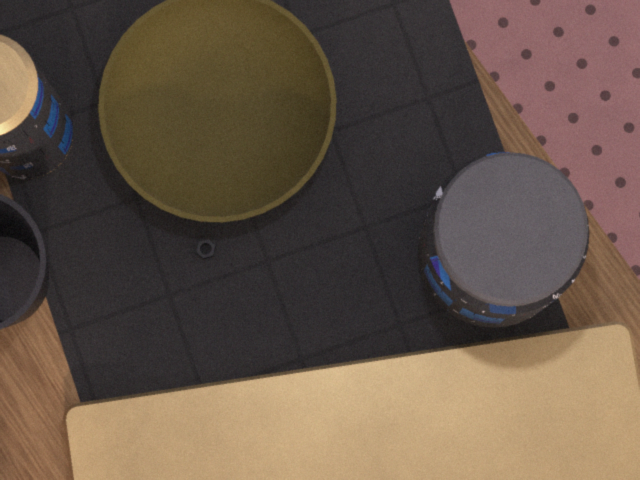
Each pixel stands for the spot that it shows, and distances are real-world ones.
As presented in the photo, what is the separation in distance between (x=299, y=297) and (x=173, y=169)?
0.101m

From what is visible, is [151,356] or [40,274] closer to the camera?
[40,274]

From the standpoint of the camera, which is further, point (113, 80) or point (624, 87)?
point (624, 87)

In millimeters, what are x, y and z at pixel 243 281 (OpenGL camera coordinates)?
(-43, -23, -1004)

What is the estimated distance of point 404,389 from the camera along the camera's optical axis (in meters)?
0.984

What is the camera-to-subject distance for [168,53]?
1011 mm

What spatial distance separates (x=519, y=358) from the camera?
38.80 inches

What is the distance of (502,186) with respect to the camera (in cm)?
89.7

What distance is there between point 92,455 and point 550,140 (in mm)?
1005

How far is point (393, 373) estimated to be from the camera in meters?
0.985

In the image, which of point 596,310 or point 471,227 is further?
point 596,310

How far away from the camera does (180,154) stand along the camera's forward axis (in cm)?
100.9

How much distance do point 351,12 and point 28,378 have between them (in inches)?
10.85

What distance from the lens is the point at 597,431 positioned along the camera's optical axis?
980mm

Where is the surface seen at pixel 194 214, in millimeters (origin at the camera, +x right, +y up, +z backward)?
(-68, 14, -973)

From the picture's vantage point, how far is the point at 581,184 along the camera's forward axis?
1.882 m

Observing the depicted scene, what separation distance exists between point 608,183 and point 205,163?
94.8 cm

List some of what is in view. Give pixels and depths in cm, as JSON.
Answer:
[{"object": "bowl", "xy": [217, 107], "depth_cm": 101.2}]
